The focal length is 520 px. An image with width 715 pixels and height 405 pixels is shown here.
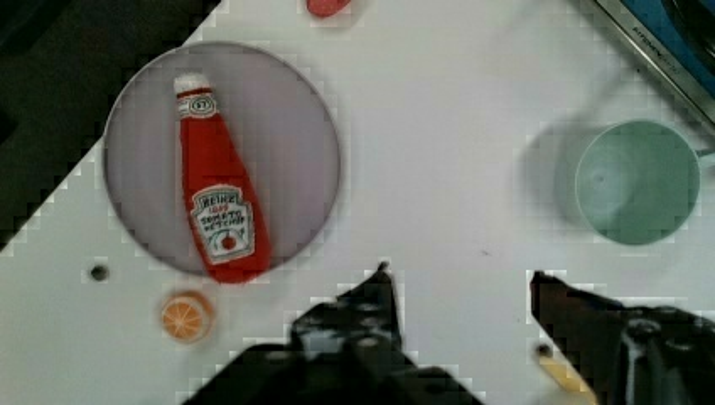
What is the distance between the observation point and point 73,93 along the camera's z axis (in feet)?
4.20

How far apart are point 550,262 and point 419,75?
0.826 ft

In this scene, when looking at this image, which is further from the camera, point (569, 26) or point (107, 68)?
point (107, 68)

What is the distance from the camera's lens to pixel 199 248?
1.672 feet

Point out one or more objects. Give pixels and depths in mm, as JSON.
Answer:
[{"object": "orange slice", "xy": [186, 314], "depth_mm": 555}, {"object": "ketchup bottle", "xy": [218, 198], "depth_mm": 511}, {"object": "grey plate", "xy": [144, 167], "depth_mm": 553}]

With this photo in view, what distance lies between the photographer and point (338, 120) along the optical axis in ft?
1.86

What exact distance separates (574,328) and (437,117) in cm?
43.5

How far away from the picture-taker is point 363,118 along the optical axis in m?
0.57

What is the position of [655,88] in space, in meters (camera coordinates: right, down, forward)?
(0.319, -0.119, 0.575)

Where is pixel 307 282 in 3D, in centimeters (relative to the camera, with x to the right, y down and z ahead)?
(-6.3, 9.4, 56.8)

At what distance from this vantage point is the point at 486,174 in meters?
0.57

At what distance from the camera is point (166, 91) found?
552mm

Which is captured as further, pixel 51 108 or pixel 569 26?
pixel 51 108

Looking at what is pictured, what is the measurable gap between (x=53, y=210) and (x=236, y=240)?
21.6cm

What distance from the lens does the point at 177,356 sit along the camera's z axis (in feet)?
1.86

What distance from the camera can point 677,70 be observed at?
21.16 inches

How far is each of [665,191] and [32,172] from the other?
1.35 metres
